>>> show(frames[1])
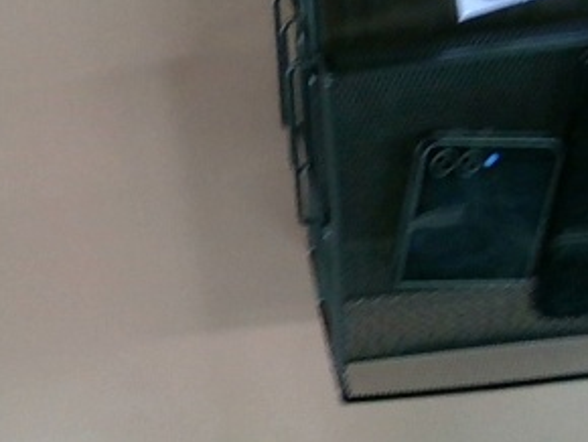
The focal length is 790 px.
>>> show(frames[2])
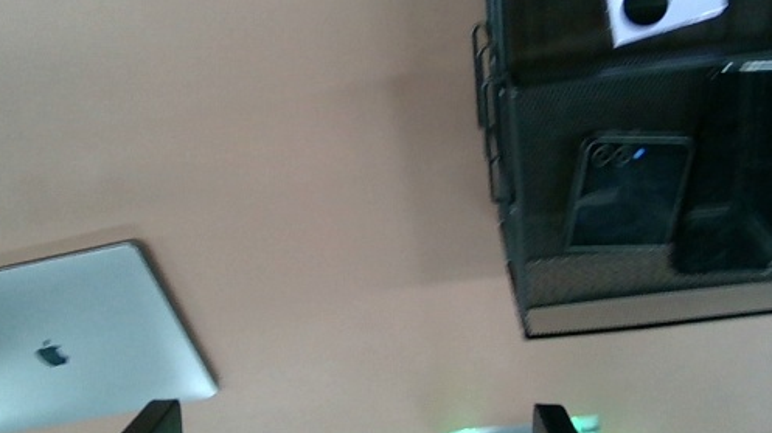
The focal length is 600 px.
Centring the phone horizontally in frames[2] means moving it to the left.
